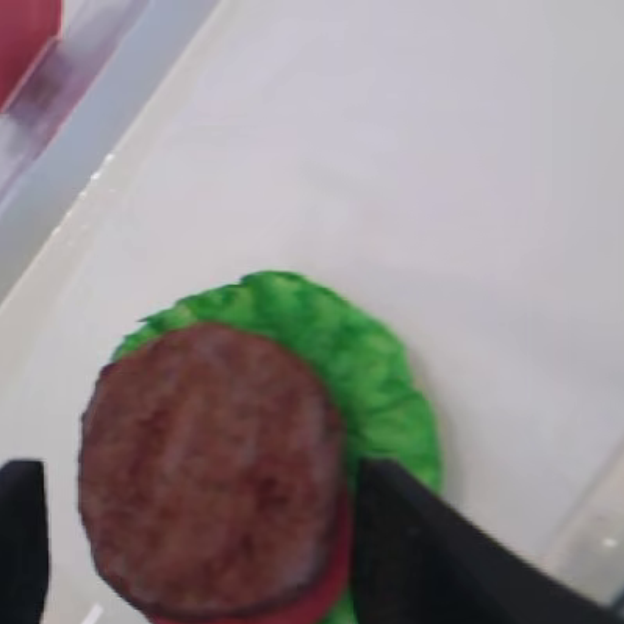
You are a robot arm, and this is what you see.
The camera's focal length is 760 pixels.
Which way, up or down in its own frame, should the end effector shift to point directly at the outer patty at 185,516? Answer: The gripper should go down.
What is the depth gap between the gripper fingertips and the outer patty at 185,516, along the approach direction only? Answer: About 92 mm, forward only.
